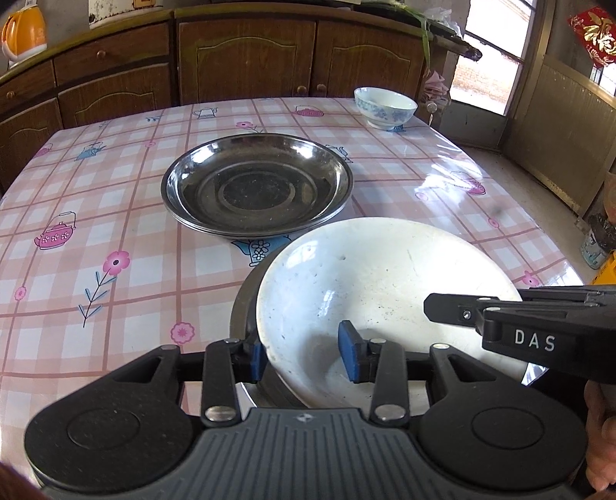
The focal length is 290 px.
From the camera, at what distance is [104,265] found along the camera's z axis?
0.786 feet

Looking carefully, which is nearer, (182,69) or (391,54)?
(182,69)

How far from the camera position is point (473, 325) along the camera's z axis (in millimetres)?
141

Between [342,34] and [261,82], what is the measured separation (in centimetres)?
27.8

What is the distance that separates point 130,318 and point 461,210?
0.41 meters

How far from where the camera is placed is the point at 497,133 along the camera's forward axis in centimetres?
178.6

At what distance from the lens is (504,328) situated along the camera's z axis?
0.10 m

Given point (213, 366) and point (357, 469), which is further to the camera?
point (213, 366)

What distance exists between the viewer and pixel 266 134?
37.7 cm

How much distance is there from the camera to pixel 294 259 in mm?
165

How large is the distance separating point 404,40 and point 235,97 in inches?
21.69

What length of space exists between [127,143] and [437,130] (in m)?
1.65

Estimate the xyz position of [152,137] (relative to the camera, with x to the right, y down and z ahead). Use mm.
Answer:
(-278, -226, 428)

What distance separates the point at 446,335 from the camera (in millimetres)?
170

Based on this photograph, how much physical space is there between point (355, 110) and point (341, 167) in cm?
35.8

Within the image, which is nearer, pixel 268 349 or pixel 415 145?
pixel 268 349

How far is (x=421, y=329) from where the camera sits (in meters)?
0.18

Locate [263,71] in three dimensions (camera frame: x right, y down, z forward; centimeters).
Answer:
(-12.1, -53.4, 66.8)

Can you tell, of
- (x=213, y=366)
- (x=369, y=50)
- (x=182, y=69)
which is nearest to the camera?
(x=213, y=366)

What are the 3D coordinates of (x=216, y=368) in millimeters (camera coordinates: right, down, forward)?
(-28, 33, 82)

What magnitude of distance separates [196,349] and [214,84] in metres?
0.75

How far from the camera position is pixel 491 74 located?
142.1 cm

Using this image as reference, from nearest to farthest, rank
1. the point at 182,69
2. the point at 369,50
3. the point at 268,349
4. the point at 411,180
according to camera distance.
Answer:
the point at 268,349
the point at 411,180
the point at 182,69
the point at 369,50
